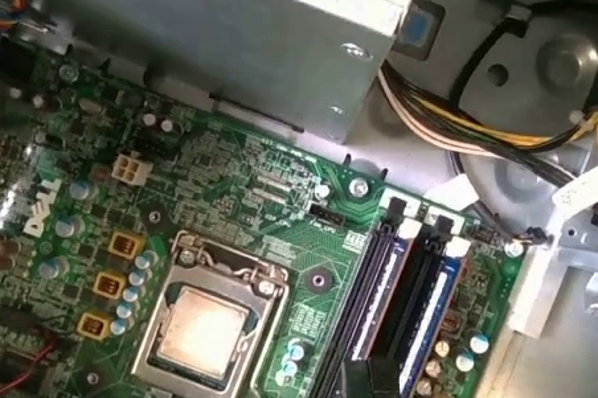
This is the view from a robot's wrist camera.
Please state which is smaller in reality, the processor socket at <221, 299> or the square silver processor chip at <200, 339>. the square silver processor chip
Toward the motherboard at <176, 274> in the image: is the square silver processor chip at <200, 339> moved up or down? up
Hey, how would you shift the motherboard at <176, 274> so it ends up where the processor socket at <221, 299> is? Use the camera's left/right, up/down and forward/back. right: 19 millimeters, down: 11 millimeters and forward: 0 millimeters
